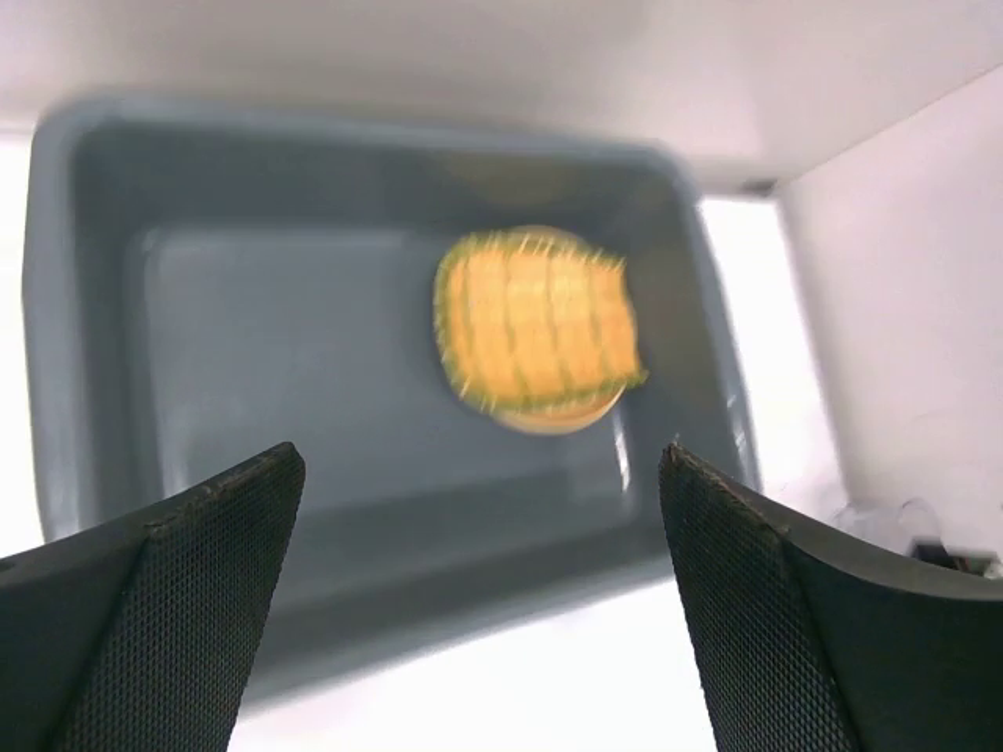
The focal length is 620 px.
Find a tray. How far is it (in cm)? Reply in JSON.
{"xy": [231, 262], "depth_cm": 51.4}
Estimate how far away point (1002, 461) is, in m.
0.664
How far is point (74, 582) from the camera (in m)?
0.070
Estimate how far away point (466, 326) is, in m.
0.568
